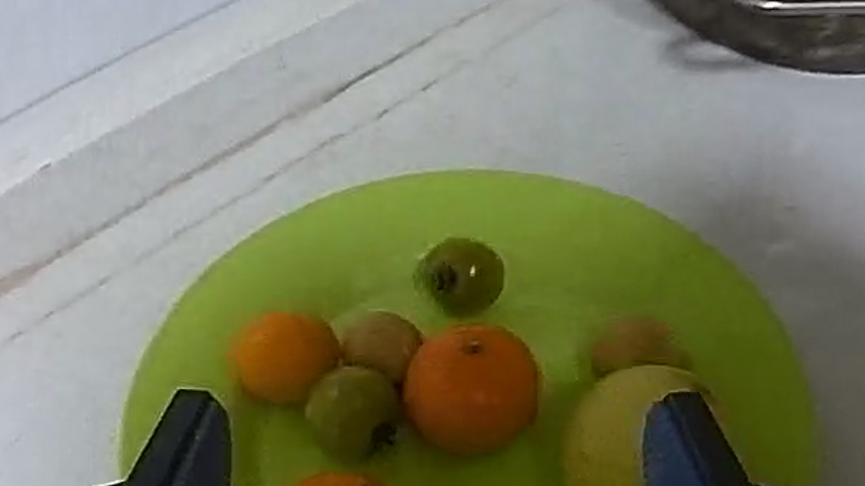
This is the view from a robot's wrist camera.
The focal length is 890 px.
Operator: Image question: is the yellow-green fruit at pixel (603,482) up or down from the orange at pixel (475,385)?
A. down
B. up
Robot: A
Operator: Across the image, toward the dark green fruit at pixel (459,274), which way does the yellow-green fruit at pixel (603,482) need to go? Left or right?
A. left
B. right
Robot: A
Operator: Which way in the image, up or down, should the robot move the dark green fruit at pixel (459,274) to put it at the orange at pixel (475,385)?
A. down
B. up
Robot: A
